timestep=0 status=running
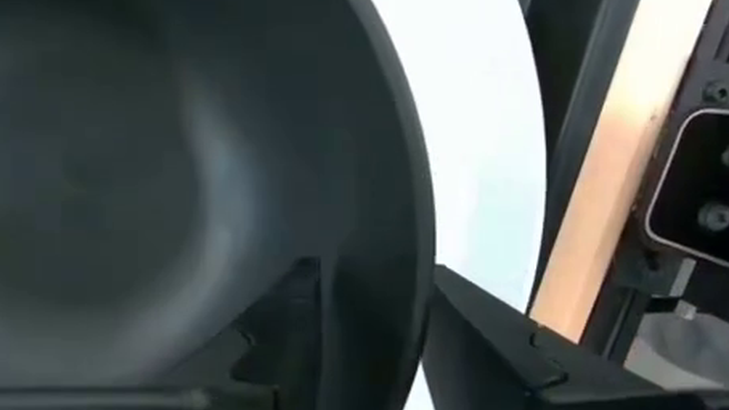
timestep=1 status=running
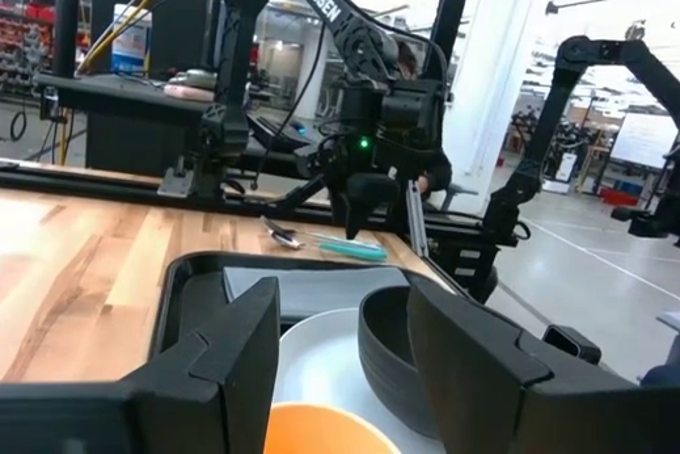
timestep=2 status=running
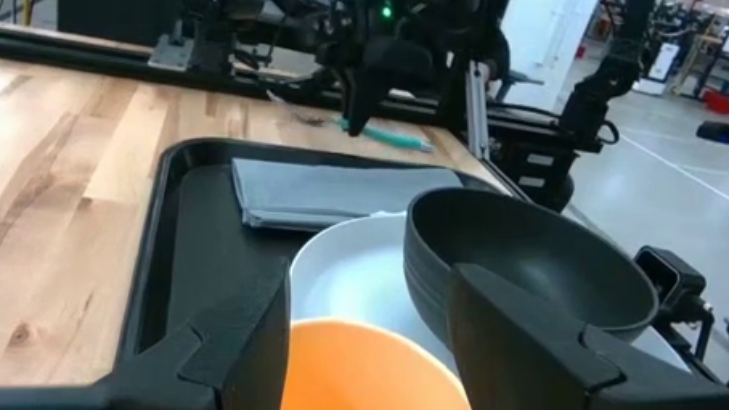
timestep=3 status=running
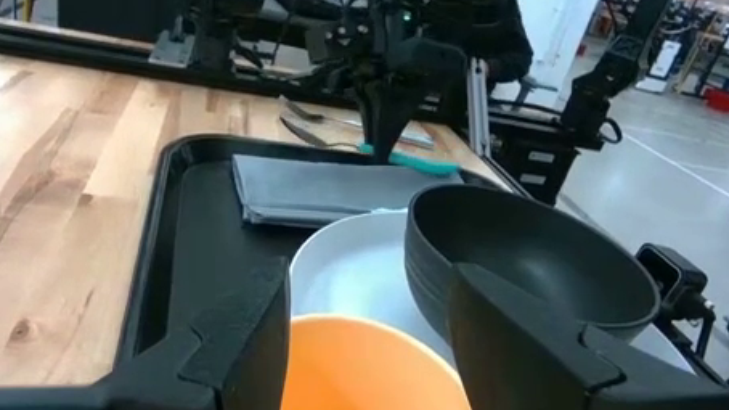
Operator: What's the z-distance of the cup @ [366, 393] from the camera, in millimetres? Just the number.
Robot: 217
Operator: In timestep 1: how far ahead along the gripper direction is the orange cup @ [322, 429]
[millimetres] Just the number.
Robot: 76
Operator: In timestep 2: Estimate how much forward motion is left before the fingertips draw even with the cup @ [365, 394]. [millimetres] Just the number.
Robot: 78
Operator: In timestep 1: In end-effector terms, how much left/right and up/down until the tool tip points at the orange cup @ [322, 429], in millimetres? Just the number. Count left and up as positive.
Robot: [+2, -123]
